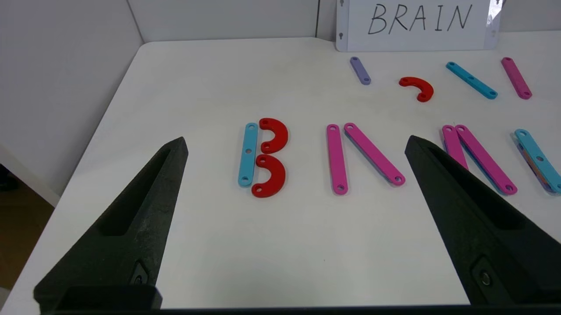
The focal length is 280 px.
Looking through the camera, the spot at pixel 55,126 is about 40.6 cm away.
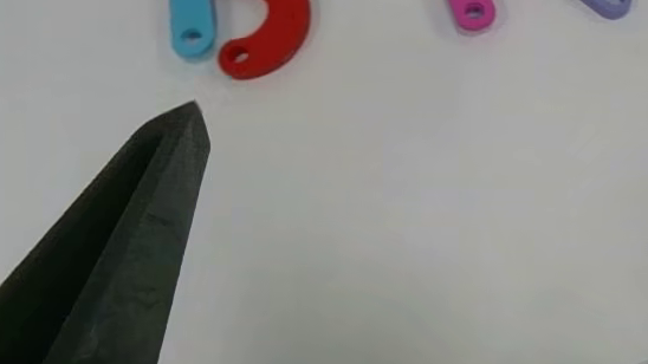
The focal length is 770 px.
Looking through the camera, the spot at pixel 544,73 is about 32.9 cm away.
